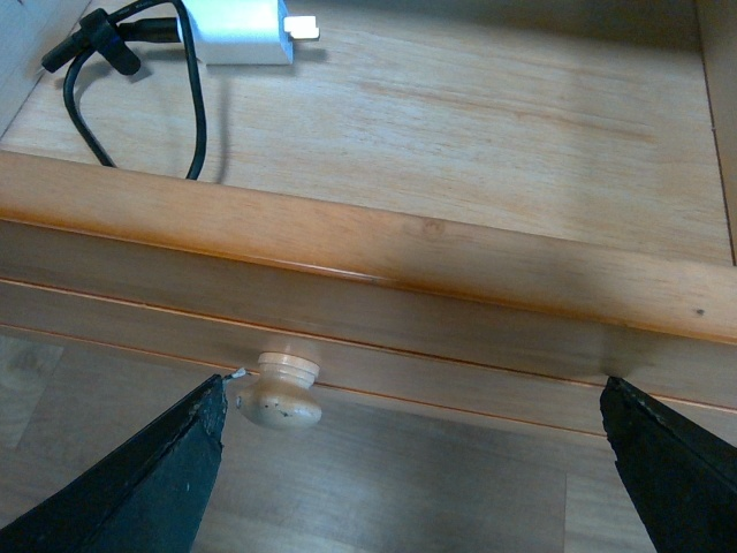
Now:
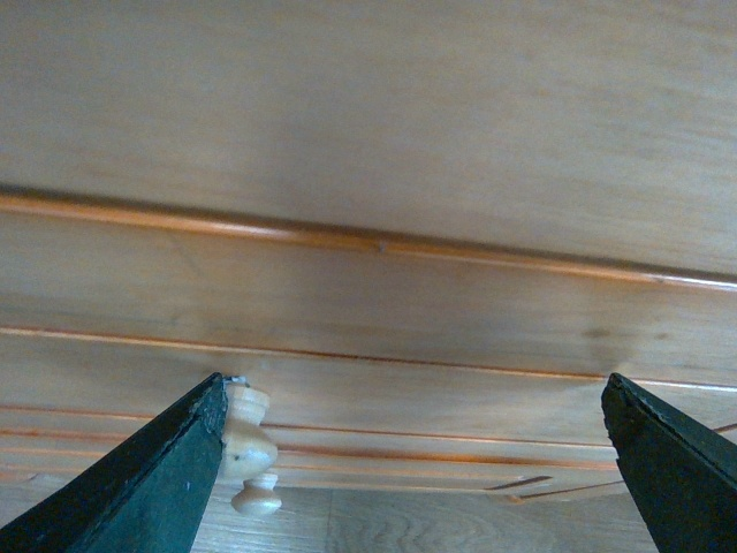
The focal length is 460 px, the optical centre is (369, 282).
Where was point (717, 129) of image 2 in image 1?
out of view
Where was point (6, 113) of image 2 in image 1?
out of view
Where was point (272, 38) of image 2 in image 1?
out of view
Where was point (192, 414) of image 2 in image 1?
on the gripper
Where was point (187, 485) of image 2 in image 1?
on the gripper
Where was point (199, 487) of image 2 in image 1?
on the gripper
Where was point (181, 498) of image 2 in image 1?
on the gripper
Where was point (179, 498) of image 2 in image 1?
on the gripper
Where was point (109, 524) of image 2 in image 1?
on the gripper
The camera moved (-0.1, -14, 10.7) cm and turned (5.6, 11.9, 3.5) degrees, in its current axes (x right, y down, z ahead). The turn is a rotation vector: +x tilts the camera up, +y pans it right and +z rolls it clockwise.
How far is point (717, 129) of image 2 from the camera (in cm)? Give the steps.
In image 1: out of view, so can't triangulate
Depth by eye ≈ 4.6 cm
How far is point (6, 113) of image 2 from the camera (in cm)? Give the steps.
In image 1: out of view, so can't triangulate
Depth by eye ≈ 4.6 cm
